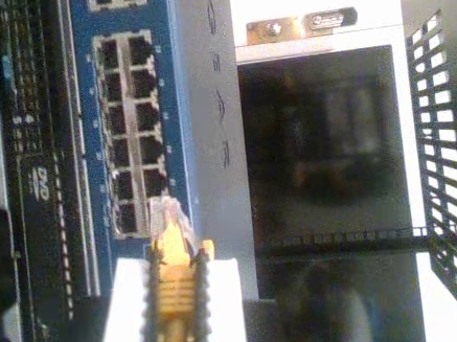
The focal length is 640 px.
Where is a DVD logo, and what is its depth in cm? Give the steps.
Location: (40, 174)
Endpoints: (39, 166), (42, 198)
Size in pixels = sqrt((42 - 39)^2 + (198 - 166)^2) = 32 px
Physical size ≈ 1.4 cm
Distance = focal length * physical size / size in pixels = 640 * 1.4 / 32 = 28.0 cm
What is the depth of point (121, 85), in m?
0.27
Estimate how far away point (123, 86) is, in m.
0.27
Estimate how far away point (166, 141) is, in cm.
27.1
